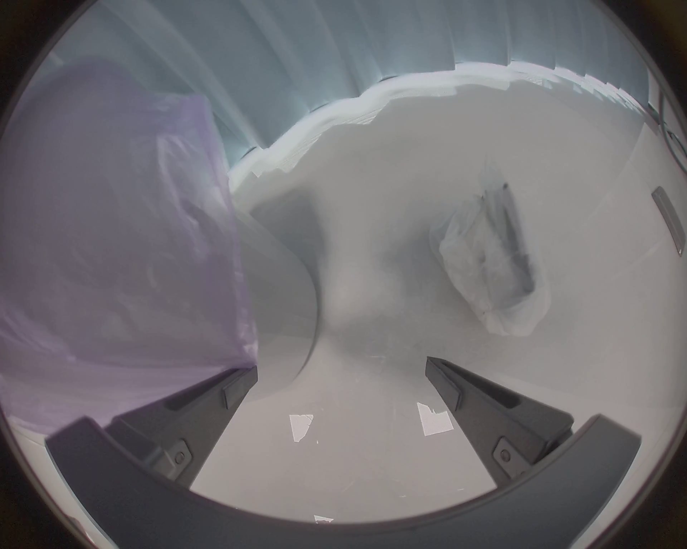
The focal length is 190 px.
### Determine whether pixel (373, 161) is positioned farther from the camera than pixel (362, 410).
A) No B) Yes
B

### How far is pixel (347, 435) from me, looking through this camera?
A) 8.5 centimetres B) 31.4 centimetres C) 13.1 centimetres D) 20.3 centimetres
C

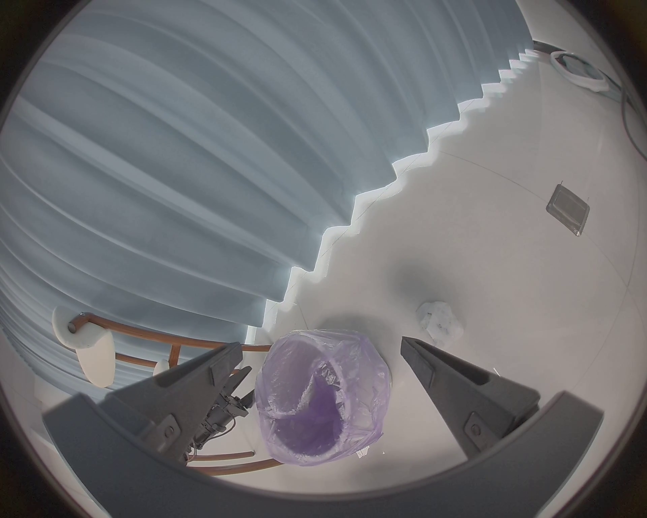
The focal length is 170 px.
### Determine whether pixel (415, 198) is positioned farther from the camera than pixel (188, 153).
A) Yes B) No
A

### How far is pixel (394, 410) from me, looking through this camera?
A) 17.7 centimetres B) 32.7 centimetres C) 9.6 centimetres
B

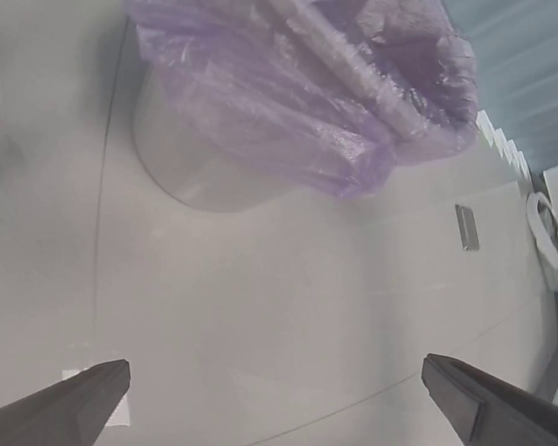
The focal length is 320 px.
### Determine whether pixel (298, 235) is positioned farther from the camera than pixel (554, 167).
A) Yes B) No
B

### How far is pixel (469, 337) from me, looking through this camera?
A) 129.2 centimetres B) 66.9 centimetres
B

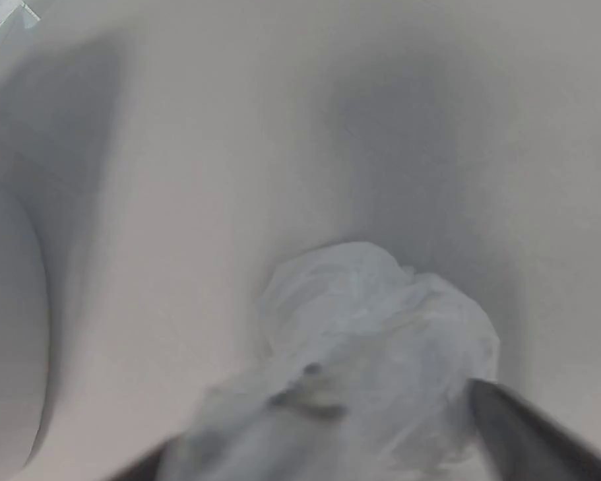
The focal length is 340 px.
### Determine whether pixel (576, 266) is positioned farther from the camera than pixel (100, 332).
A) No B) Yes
A

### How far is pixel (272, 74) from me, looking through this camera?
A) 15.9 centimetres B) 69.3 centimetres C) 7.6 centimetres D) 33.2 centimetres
A

